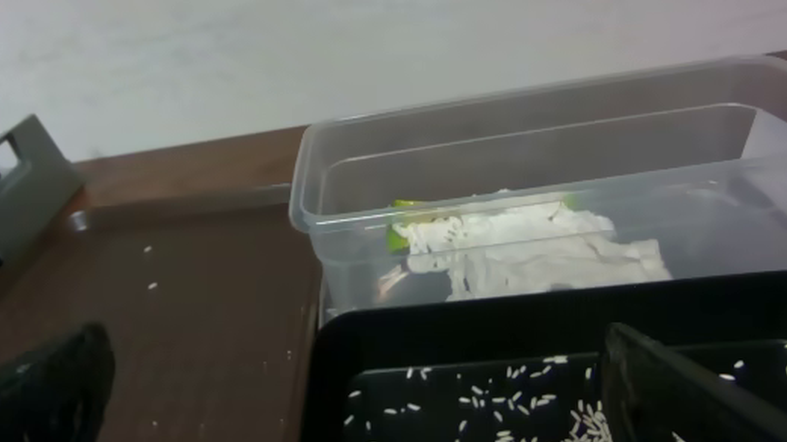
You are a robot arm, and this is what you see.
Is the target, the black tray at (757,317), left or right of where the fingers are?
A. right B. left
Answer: A. right
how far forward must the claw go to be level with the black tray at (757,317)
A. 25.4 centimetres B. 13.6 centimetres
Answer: B. 13.6 centimetres
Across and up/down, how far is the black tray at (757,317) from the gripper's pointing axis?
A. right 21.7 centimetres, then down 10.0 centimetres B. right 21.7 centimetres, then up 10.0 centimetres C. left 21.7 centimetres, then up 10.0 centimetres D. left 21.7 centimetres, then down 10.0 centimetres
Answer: A. right 21.7 centimetres, then down 10.0 centimetres
